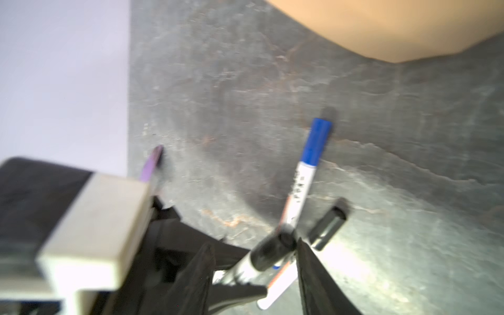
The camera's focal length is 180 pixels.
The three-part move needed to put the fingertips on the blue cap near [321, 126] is 2.0 inches right, 1.7 inches up and 2.5 inches forward.
